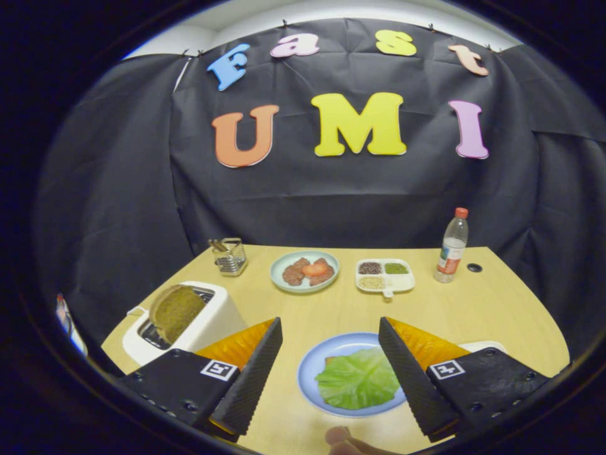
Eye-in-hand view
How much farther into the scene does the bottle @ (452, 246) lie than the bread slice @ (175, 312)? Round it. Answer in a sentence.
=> Seen from the camera, the bottle @ (452, 246) lies further off than the bread slice @ (175, 312) by about 20 cm.
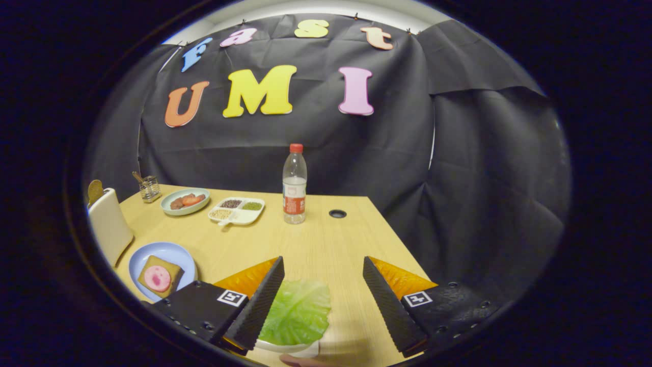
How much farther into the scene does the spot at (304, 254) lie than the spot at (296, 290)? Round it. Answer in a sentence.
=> Seen from the camera, the spot at (304, 254) lies further off than the spot at (296, 290) by about 10 cm.
